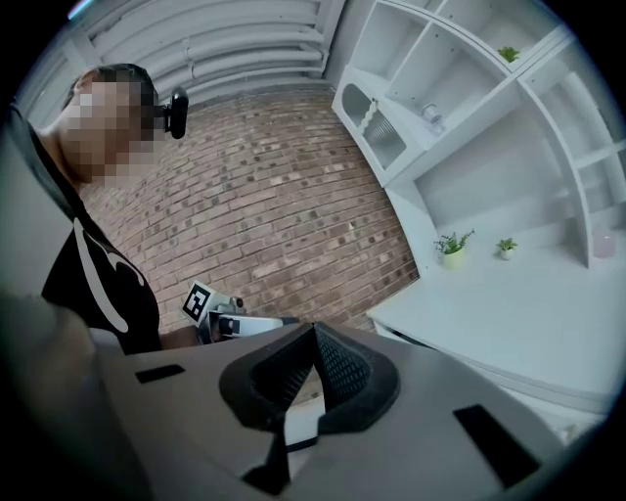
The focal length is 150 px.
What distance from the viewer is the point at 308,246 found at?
702mm

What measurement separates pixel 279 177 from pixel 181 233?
57.4cm

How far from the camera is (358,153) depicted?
85.6 centimetres

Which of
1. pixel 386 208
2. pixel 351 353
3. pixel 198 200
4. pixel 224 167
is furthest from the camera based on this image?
pixel 386 208

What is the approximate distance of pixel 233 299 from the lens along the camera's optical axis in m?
0.250

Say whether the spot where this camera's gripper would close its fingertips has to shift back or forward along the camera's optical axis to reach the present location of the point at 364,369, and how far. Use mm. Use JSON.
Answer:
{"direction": "back", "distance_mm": 52}

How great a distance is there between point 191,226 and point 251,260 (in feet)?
1.188

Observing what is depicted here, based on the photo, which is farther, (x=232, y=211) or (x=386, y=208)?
(x=386, y=208)

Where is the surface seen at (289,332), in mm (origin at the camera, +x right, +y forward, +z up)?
(-17, 89, -54)

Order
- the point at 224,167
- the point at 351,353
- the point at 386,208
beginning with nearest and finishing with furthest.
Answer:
1. the point at 351,353
2. the point at 224,167
3. the point at 386,208

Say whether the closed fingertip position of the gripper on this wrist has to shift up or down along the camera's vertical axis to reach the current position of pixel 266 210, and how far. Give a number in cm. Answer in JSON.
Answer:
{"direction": "up", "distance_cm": 23.9}

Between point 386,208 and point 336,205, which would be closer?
point 336,205

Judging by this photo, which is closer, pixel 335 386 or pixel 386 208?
pixel 335 386

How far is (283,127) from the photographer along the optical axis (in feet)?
2.560

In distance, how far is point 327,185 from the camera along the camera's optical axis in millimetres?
770

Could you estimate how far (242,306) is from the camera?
258mm

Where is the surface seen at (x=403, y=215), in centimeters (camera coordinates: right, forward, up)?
(44.6, 67.4, 16.9)

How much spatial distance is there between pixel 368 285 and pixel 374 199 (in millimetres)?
496

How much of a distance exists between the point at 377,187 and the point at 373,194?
0.215 ft

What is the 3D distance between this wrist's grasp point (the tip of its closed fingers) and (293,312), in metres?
0.592

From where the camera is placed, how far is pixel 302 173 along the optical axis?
753 mm

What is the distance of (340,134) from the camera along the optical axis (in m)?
0.856

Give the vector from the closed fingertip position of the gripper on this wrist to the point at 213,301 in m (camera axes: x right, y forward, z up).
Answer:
(-0.151, 0.093, -0.029)

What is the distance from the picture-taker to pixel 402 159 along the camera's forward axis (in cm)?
51.1

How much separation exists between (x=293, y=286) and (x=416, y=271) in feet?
2.413

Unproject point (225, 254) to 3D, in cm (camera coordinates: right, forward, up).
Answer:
(-40.8, 61.9, -2.5)

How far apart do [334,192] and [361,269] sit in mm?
436
